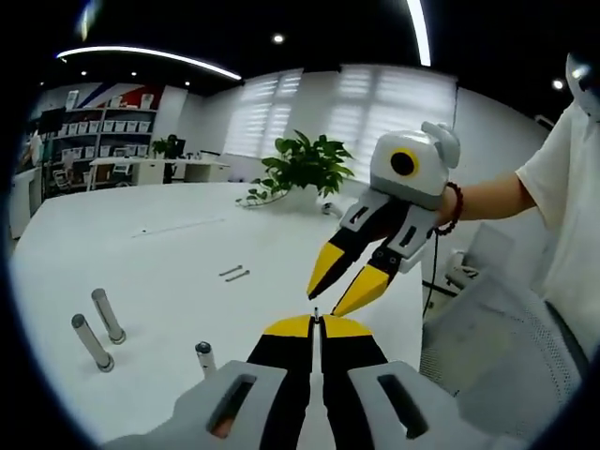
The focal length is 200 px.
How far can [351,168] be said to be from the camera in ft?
8.059

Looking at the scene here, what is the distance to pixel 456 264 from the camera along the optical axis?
153.6 cm

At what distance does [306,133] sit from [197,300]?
292.4 centimetres

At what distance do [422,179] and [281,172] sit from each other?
2.392 feet

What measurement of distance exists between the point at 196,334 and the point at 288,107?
3433 mm

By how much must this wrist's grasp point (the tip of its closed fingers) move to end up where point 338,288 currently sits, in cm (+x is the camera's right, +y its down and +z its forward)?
(4.4, 5.4, 24.5)

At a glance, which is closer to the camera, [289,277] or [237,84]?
[289,277]

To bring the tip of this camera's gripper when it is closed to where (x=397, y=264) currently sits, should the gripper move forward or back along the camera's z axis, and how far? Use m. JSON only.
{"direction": "forward", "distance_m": 0.031}

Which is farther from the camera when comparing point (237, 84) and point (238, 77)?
point (237, 84)

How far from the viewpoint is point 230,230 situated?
0.491m

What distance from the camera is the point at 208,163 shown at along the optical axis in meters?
2.751

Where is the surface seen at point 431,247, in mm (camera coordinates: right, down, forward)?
(1397, 232, 2047)

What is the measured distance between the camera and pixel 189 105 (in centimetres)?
372.9

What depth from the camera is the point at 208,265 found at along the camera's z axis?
1.043 feet

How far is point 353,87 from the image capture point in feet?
7.374

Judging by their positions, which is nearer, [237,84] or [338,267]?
[338,267]

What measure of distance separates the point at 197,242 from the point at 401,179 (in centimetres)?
40.9

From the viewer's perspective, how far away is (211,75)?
128.39 inches

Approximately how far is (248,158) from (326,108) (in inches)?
66.82

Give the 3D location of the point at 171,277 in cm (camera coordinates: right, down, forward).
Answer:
(-22.9, 7.8, 25.1)

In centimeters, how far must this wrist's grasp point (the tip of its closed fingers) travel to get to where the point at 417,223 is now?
12.0

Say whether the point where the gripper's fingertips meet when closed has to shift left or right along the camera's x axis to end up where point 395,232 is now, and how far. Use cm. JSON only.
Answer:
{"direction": "right", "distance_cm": 7.0}

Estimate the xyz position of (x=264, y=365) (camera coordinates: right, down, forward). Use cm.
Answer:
(-1.8, 5.2, 6.0)

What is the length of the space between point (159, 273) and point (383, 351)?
36.1 centimetres

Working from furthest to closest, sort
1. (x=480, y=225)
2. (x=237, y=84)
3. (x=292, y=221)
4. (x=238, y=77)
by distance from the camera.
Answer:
(x=237, y=84)
(x=238, y=77)
(x=480, y=225)
(x=292, y=221)

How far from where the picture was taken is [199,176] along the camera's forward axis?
295.3 cm

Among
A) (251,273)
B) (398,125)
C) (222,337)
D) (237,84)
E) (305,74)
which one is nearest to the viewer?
(222,337)
